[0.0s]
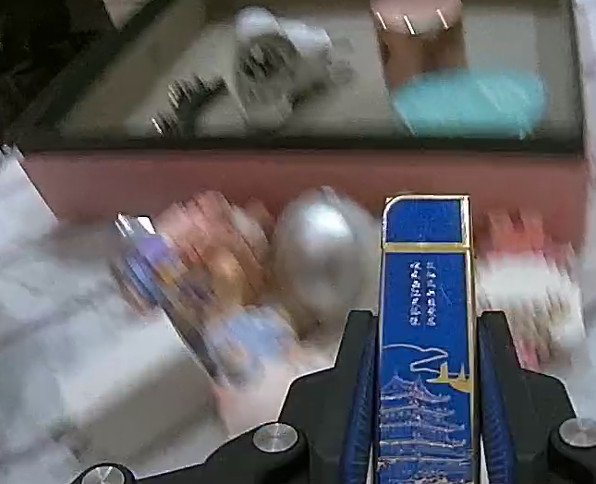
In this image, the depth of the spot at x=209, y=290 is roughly 20cm.
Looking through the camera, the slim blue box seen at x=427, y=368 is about 10cm away.
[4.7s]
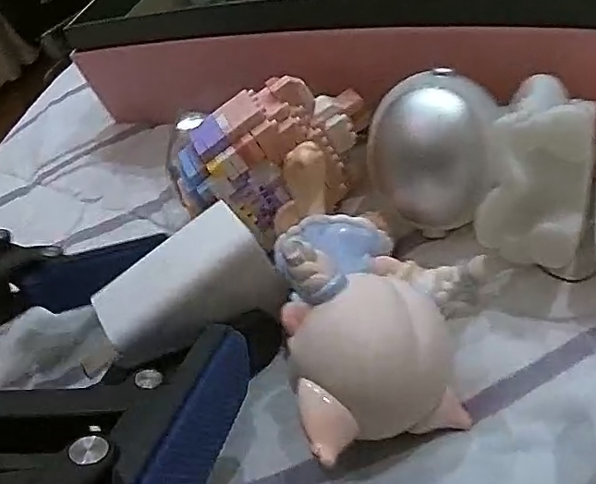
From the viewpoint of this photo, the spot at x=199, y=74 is 22cm away.
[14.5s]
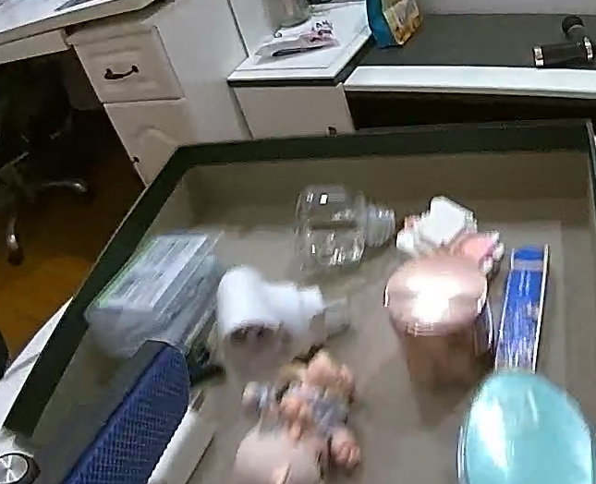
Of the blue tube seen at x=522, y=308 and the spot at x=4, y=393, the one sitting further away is the spot at x=4, y=393.
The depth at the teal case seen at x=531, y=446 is 19cm.
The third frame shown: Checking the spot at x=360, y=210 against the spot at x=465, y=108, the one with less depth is the spot at x=360, y=210.
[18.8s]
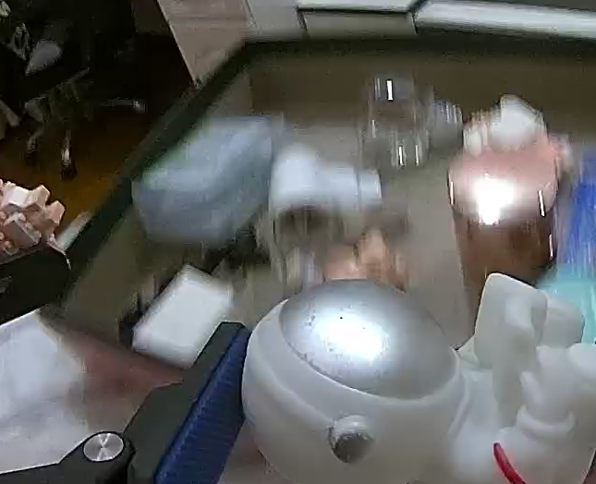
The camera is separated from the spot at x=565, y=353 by 9cm.
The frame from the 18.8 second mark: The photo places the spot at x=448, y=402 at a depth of 10cm.
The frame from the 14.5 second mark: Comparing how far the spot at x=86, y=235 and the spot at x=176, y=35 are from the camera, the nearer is the spot at x=176, y=35.
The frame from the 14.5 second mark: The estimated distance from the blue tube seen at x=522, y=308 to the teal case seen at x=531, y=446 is 9cm.
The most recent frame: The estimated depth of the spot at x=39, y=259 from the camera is 17cm.
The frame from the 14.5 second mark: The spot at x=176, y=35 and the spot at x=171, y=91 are 12cm apart.
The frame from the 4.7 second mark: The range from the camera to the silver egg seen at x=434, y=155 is 15cm.
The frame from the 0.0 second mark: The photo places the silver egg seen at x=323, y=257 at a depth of 20cm.
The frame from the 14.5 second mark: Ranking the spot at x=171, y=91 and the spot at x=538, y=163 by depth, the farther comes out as the spot at x=171, y=91.
